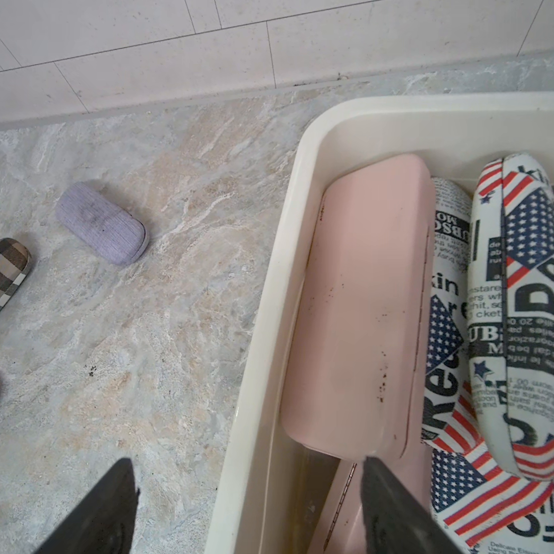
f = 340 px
Should the jaws be shifted right to match up with the pink case seen at (359, 315)? True or false?

True

Should the jaws be shifted right to match up with the flag-print case seen at (518, 315)? True or false?

True

How far is the flag-print case seen at (518, 315) beyond where the jaws currently end, along the gripper axis?

7.0 centimetres

